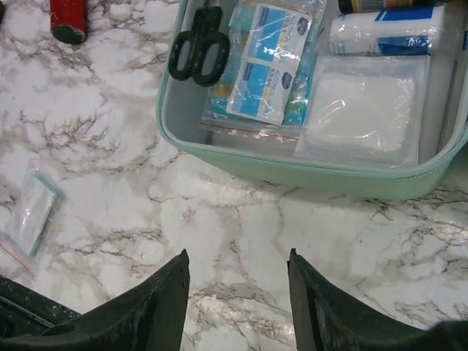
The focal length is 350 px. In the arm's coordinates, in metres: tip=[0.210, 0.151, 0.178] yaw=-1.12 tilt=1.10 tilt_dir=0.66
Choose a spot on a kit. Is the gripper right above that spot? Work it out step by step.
Kit: pixel (318, 94)
Spot straight below the gripper: (321, 272)
Error right in the image ≈ 0.012 m
Error up in the image ≈ 0.146 m
Image right, in the arm's axes = (cos(yaw), sin(yaw)) = (cos(-1.12), sin(-1.12)) = (0.436, -0.900)
Image up, in the arm's axes = (-sin(yaw), cos(yaw)) = (0.900, 0.436)
Move = error right × image right + error up × image up = 0.012 × (0.436, -0.900) + 0.146 × (0.900, 0.436) = (0.137, 0.053) m
Target = tip + move = (0.210, 0.151) + (0.137, 0.053) = (0.347, 0.204) m
Length of the move = √(0.137² + 0.053²) = 0.147 m
Lined up (within 0.02 m)? 0.147 ≥ 0.02, so no
